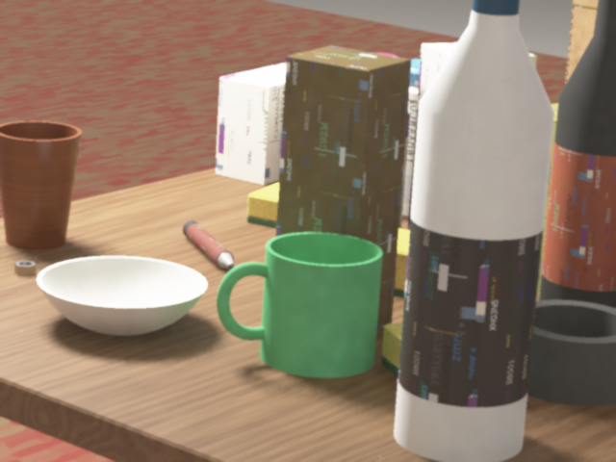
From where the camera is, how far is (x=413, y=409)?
1.306 m

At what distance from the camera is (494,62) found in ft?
4.079

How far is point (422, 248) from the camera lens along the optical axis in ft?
4.194

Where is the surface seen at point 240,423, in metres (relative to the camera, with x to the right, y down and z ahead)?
(-0.047, 0.132, 1.343)

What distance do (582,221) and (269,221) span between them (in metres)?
0.376

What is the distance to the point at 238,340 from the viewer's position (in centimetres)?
151.1

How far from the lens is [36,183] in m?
1.686

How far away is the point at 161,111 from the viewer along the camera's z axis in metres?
5.644

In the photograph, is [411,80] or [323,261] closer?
[323,261]

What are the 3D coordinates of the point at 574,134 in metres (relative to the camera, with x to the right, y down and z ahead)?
(0.208, -0.076, 1.533)

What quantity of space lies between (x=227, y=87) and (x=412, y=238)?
71.5cm

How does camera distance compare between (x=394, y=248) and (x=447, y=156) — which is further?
(x=394, y=248)

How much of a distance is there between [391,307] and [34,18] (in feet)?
18.248

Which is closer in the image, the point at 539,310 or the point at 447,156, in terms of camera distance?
the point at 447,156

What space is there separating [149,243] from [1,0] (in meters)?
5.707

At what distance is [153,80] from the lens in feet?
19.873

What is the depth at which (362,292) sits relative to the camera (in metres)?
1.435
